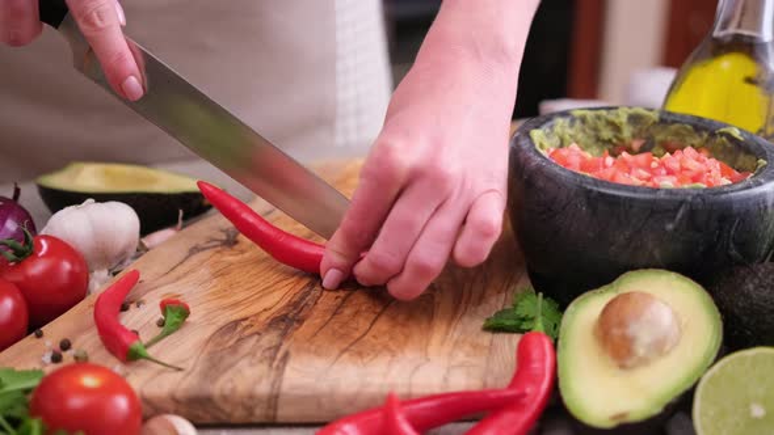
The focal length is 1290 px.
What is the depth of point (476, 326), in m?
0.636
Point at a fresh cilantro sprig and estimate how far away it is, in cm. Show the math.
Position in the image: (528, 315)
Edges: (484, 321), (560, 311)
Size in pixels = sqrt((560 - 484)^2 + (321 - 311)^2) = 77 px
True size: about 3.8 cm
Distance from the camera = focal length * true size / size in pixels = 1290 * 3.8 / 77 = 63.7 cm
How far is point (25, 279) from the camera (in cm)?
64.1
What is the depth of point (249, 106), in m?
0.894
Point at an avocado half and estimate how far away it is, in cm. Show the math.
Position in the image: (125, 189)
Edges: (36, 180), (207, 202)
Size in pixels = sqrt((207 - 36)^2 + (202 - 180)^2) = 172 px
True size: about 10.3 cm
Distance from the camera = focal length * true size / size in pixels = 1290 * 10.3 / 172 = 77.3 cm
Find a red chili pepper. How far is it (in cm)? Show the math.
Position in the image: (265, 232)
Edges: (198, 186), (319, 267)
Size in pixels = sqrt((319 - 198)^2 + (267 - 186)^2) = 146 px
True size: about 7.9 cm
Distance from the camera = focal length * true size / size in pixels = 1290 * 7.9 / 146 = 69.8 cm
